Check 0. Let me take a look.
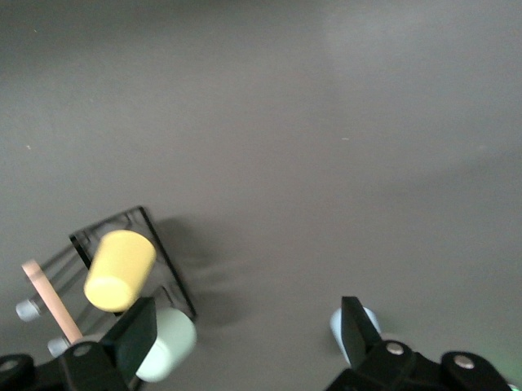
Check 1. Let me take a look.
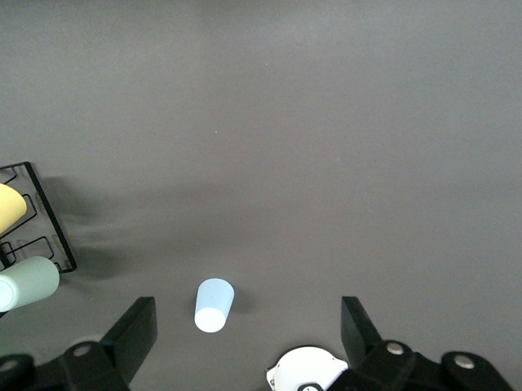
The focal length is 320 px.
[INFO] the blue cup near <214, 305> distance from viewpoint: 57.9 centimetres
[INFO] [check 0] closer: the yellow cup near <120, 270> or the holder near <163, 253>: The yellow cup
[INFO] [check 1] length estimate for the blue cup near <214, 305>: 10.7 centimetres
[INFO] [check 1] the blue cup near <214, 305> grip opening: 6.7 centimetres
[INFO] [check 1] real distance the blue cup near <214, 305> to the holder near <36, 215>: 38.2 centimetres
